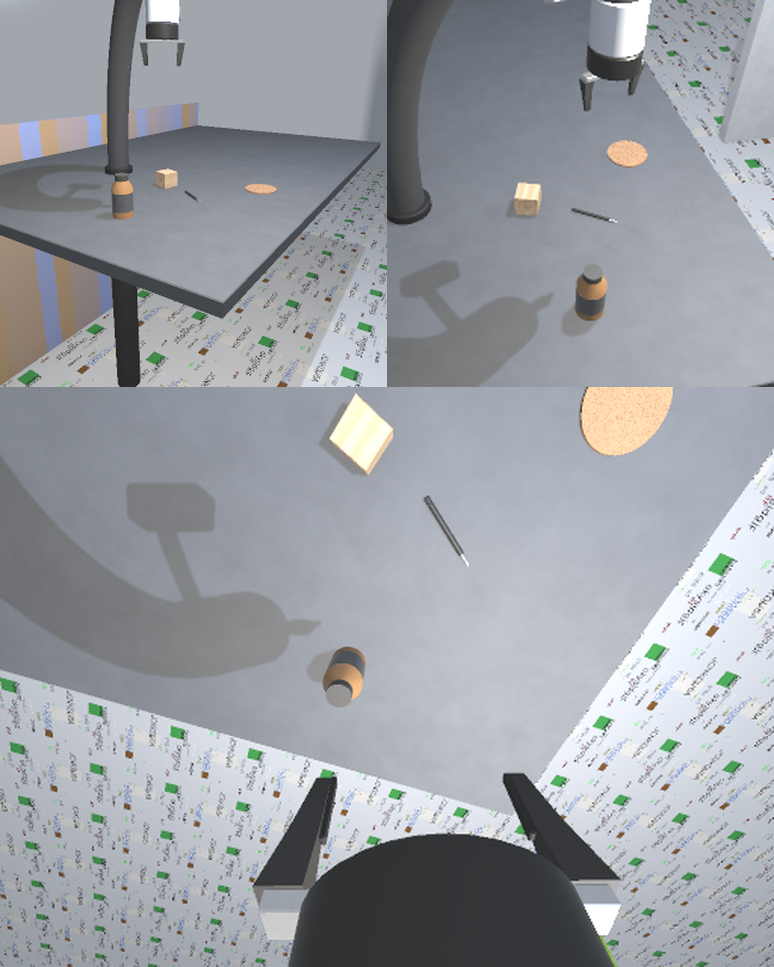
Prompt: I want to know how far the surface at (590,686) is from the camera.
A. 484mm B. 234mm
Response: A. 484mm

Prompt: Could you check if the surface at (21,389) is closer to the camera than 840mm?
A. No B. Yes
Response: B. Yes

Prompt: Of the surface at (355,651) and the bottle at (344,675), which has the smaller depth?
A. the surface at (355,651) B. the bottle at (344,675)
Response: B. the bottle at (344,675)

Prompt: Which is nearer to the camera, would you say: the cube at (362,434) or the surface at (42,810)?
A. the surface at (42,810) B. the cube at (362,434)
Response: B. the cube at (362,434)

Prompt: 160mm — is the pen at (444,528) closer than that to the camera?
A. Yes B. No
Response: B. No

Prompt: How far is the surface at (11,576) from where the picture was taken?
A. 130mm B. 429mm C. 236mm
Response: B. 429mm

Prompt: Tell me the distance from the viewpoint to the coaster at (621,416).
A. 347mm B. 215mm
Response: A. 347mm

